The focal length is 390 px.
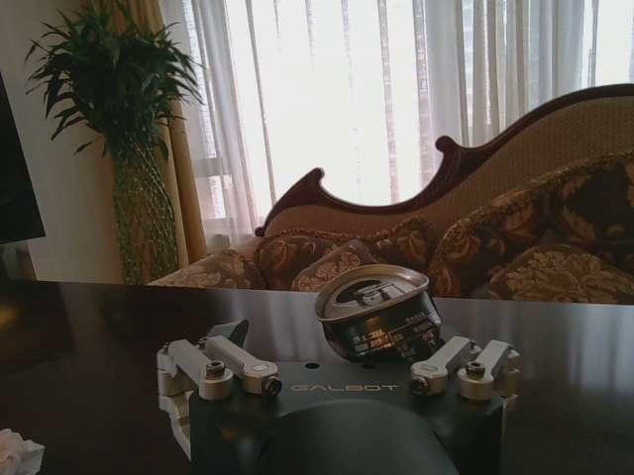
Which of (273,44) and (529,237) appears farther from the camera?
(273,44)

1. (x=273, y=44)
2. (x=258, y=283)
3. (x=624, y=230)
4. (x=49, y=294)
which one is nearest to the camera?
(x=49, y=294)

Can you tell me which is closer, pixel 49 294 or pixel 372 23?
pixel 49 294

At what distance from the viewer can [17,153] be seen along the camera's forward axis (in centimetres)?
193.3

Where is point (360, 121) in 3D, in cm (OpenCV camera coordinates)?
(26.6, -66.0, 215.3)

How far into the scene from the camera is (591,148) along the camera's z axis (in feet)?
4.08

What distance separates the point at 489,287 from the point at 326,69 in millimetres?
1554

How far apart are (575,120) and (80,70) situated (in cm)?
198.2

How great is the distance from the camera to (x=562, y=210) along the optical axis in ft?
3.76

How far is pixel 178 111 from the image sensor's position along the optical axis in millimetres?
2408

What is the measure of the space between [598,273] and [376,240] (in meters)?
0.68

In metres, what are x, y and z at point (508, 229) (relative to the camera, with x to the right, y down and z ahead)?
(0.618, -0.033, 1.212)

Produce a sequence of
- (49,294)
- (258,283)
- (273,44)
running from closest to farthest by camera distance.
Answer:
(49,294) → (258,283) → (273,44)

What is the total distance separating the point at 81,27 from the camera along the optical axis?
1794 mm

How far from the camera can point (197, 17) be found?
94.32 inches

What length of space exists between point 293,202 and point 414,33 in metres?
1.09

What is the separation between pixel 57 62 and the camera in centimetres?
175.7

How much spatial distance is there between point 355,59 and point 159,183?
1234 millimetres

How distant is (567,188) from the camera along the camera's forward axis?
1140 mm

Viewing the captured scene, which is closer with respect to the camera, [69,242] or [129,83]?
[129,83]

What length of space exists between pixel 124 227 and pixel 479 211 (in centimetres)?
172.4

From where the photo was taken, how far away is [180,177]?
2.58 m

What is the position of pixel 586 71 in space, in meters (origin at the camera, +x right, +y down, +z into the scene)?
(1.257, -0.770, 1.756)
